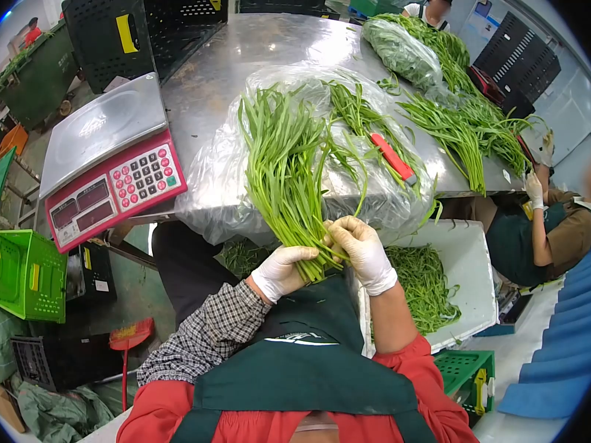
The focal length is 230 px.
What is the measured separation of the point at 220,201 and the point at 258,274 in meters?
0.13

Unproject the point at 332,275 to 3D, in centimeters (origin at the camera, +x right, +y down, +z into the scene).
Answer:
(8.9, 12.8, 52.7)

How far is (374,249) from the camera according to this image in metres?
0.29

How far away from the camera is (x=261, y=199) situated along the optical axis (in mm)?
330

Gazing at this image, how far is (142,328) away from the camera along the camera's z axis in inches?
34.03

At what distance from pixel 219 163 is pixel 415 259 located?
0.87 metres

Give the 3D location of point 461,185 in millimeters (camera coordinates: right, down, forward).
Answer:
(472, -102, 509)

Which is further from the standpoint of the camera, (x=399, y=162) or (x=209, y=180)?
(x=399, y=162)

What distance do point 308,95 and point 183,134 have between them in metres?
0.28

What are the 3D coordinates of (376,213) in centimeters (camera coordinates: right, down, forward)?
(16.6, -1.7, 44.4)

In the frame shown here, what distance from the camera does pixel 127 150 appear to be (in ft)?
0.93

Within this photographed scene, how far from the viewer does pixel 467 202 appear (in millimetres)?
821

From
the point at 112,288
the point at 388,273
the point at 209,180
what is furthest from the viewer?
the point at 112,288

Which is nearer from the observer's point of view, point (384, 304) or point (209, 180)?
point (384, 304)

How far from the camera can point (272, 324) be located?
345 mm

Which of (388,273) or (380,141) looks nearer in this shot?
(388,273)

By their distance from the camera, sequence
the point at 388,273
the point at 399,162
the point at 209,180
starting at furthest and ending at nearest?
the point at 399,162 → the point at 209,180 → the point at 388,273

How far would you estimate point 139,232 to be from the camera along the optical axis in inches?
43.50

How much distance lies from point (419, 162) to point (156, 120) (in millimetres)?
538

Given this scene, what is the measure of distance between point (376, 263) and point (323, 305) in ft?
0.70

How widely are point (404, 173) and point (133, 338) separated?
1312 mm

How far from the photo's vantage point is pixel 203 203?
35.2 centimetres

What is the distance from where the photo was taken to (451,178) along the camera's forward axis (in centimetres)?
50.7
